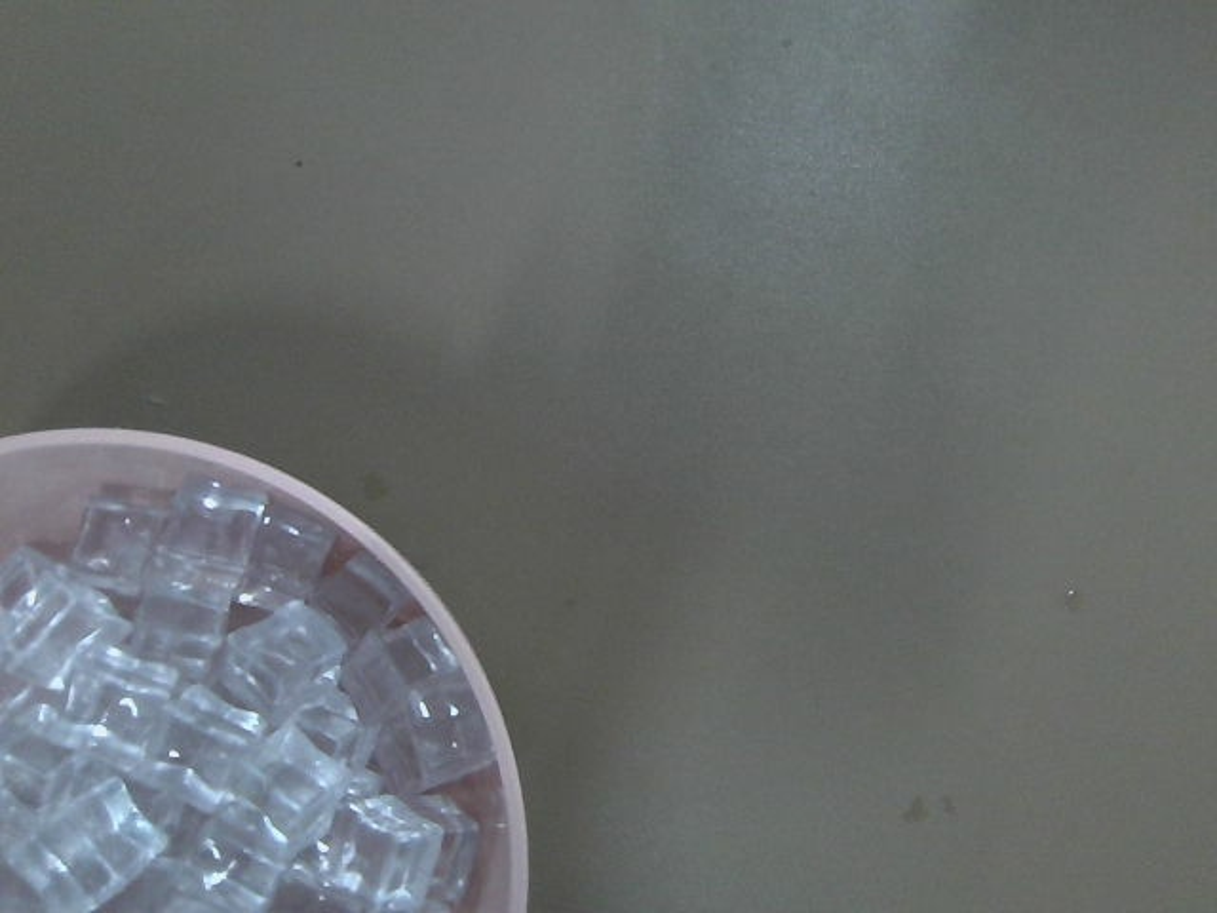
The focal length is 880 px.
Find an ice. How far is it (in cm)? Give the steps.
Position in the image: (293, 543)
Edge pixels: (254, 551), (317, 576)
Span in the image = √((317 - 254)² + (576 - 551)²) = 68 px
Actual span ≈ 1.8 cm
Depth = focal length · actual span / span in the image = 880 · 1.8 / 68 = 23.3 cm
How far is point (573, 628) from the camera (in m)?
0.295
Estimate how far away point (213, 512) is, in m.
0.239
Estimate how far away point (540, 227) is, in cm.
30.3
